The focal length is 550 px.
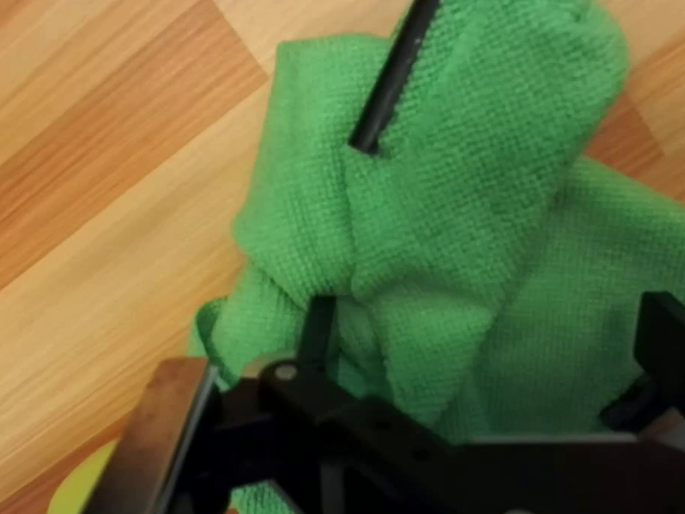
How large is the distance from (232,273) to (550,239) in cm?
10.6

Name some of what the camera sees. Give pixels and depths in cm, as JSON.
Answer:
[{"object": "short black stick", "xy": [400, 67], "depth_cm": 13.9}]

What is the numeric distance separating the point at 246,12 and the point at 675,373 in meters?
0.160

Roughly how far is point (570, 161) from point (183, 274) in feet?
0.432

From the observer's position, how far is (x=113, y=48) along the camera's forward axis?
18.2 cm

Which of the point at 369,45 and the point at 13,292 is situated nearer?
the point at 369,45

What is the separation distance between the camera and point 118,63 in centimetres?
18.3

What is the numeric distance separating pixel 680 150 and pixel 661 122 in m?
0.011

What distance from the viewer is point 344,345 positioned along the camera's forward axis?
16.1 cm

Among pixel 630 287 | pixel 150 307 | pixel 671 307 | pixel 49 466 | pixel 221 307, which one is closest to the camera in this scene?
pixel 671 307

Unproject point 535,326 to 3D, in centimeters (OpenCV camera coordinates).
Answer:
(6.0, 2.2, 16.9)

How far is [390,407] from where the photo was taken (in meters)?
0.095

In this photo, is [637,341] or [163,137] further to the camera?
[163,137]

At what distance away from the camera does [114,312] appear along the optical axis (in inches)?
8.07

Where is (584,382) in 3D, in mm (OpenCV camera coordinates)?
(77, 40, 171)

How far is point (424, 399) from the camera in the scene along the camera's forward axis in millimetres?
156

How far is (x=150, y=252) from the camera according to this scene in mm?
198

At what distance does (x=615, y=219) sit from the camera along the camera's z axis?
0.510 ft
